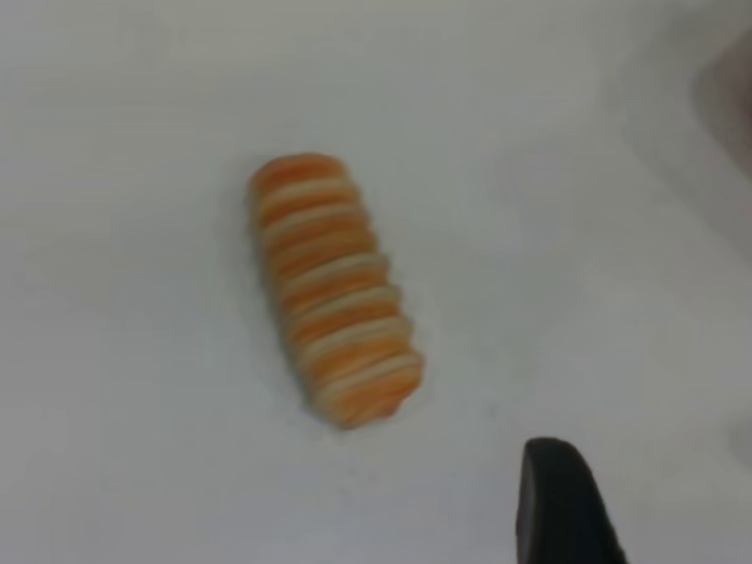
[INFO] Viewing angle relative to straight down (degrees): 25°
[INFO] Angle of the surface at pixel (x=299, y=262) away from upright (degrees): 64°
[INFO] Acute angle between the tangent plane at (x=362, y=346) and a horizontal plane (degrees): 7°
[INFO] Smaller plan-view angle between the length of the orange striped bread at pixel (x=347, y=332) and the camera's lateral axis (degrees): 71°
